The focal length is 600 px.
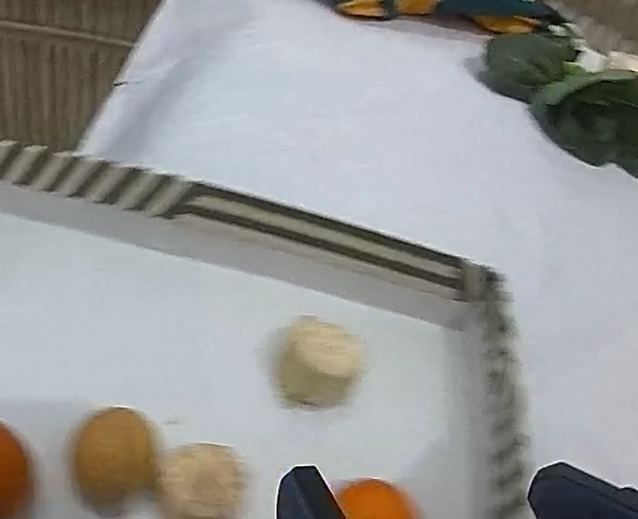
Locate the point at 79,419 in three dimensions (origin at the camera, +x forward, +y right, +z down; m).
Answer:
(0.175, -0.075, 0.051)

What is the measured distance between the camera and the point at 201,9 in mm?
421

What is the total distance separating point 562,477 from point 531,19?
0.48 metres

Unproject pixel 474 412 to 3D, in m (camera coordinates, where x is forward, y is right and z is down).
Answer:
(0.221, 0.062, 0.055)

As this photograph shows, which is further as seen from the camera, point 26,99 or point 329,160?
point 26,99

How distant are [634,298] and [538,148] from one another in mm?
127

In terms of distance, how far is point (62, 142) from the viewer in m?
0.89

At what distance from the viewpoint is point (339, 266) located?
0.777 feet

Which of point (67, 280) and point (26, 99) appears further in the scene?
point (26, 99)

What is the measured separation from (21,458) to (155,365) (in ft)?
0.22

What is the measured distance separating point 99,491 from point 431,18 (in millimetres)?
494

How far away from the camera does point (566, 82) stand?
0.40 metres

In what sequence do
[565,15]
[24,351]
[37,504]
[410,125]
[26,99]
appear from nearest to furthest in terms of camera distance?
1. [37,504]
2. [24,351]
3. [410,125]
4. [565,15]
5. [26,99]

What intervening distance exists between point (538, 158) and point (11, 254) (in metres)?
0.34

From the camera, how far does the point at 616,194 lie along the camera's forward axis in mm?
406

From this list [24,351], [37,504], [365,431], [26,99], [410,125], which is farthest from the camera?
[26,99]

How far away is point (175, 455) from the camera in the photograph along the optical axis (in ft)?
0.54

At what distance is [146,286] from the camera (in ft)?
0.72

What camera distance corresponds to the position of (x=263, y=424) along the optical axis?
0.20 m

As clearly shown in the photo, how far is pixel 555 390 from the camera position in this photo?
0.839 ft

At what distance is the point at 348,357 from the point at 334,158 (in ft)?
0.46

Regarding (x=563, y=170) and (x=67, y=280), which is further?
(x=563, y=170)

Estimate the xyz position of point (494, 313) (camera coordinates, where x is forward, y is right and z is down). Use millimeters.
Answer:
(230, 70, 19)
